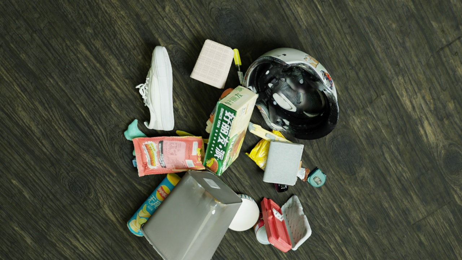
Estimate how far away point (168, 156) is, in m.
0.941
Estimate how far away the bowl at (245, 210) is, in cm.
105.1
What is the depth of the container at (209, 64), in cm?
91.8
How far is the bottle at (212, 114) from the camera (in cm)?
97.5
